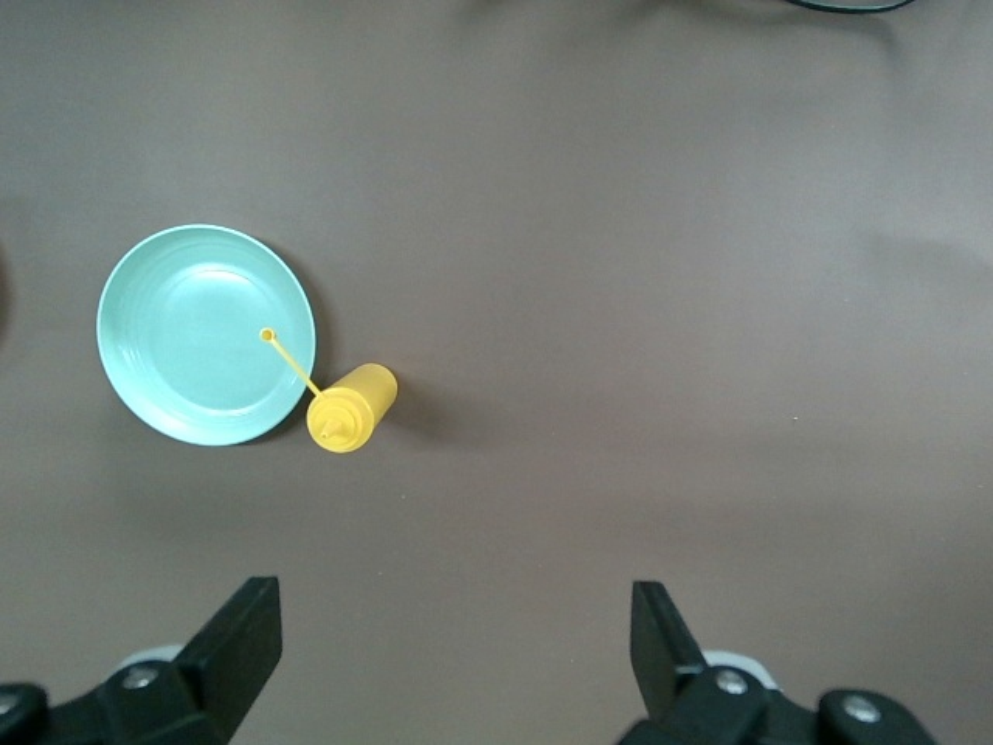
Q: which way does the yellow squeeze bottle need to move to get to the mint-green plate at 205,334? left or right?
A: Left.
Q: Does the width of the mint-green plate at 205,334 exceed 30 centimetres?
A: No.
